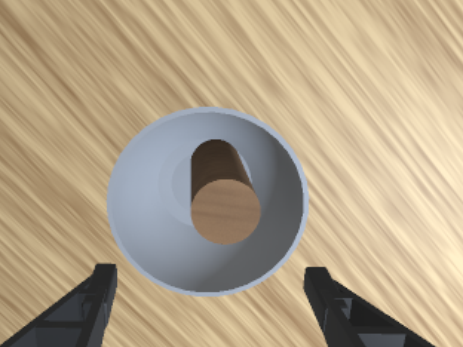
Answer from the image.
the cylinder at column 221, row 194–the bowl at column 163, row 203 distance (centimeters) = 10
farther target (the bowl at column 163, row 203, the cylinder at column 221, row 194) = bowl
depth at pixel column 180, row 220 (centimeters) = 31
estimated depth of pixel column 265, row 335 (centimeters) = 34
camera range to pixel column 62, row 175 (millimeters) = 295
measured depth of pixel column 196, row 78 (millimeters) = 285
